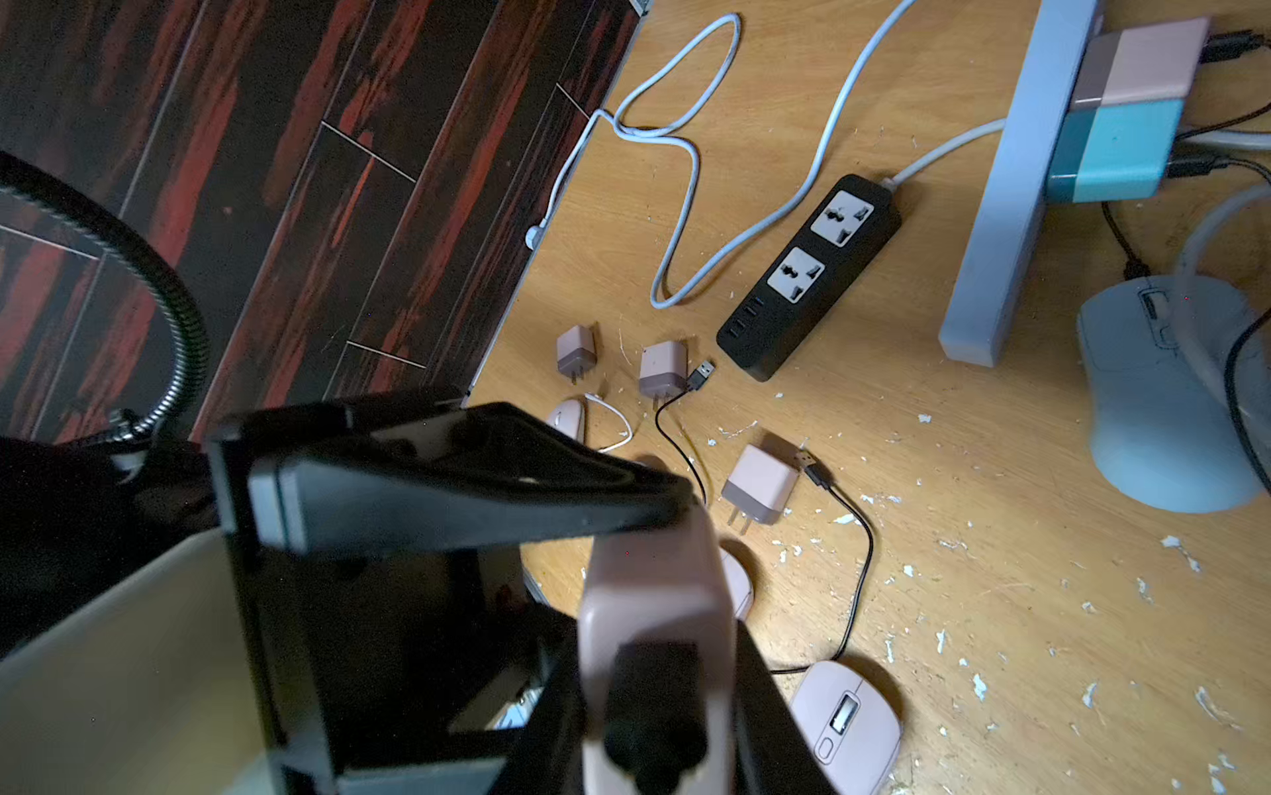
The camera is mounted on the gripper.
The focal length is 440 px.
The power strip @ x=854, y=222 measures 5.5 cm across.
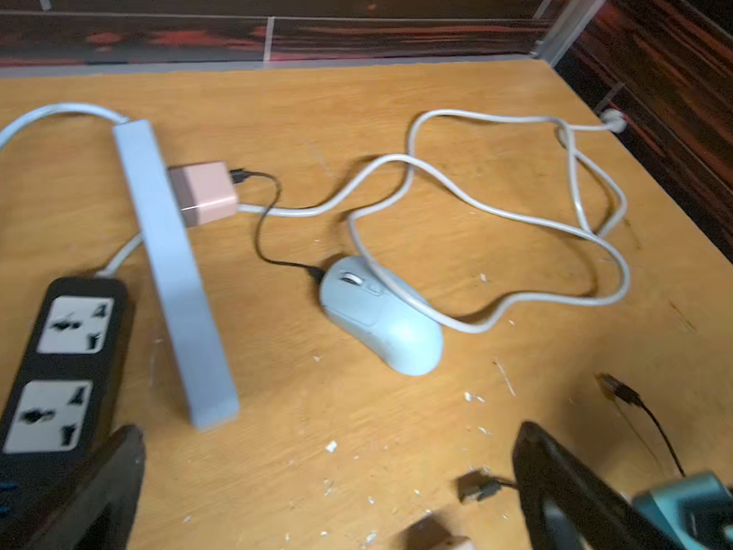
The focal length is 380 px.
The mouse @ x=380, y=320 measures 4.2 cm across.
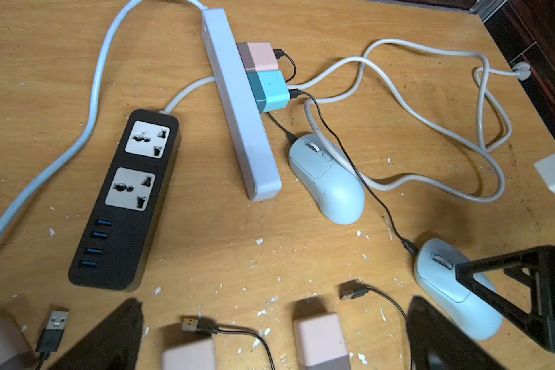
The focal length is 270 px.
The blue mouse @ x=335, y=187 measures 4.3 cm across.
